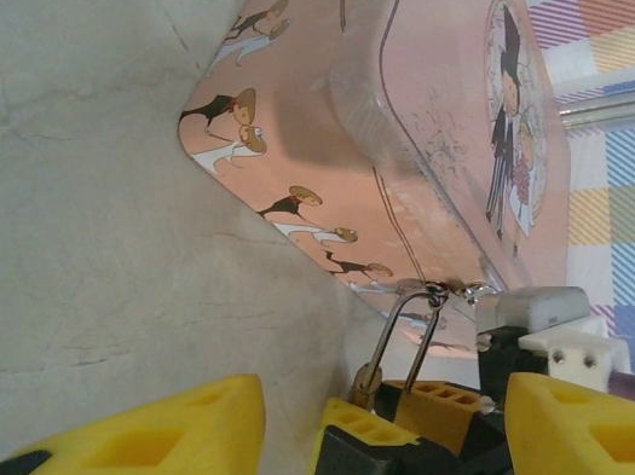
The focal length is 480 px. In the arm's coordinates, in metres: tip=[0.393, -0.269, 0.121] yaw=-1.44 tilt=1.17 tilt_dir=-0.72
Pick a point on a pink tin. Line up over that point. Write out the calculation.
Pink tin: at (398, 110)
Going straight down, the gripper lands at: (93, 372)
Gap right in the picture: about 0.028 m
Gap up in the picture: about 0.073 m
Picture right, in the arm's axes = (cos(yaw), sin(yaw)) = (cos(-1.44), sin(-1.44)) = (0.130, -0.991)
Picture up, in the arm's axes = (-sin(yaw), cos(yaw)) = (0.991, 0.130)
Move = gap right * picture right + gap up * picture up = 0.028 * (0.130, -0.991) + 0.073 * (0.991, 0.130) = (0.076, -0.018) m
Target = tip + move = (0.393, -0.269) + (0.076, -0.018) = (0.469, -0.287) m
Distance to move = sqrt(0.076^2 + (-0.018)^2) = 0.078 m
Lined up already (within 0.02 m)? 0.078 >= 0.02, so no
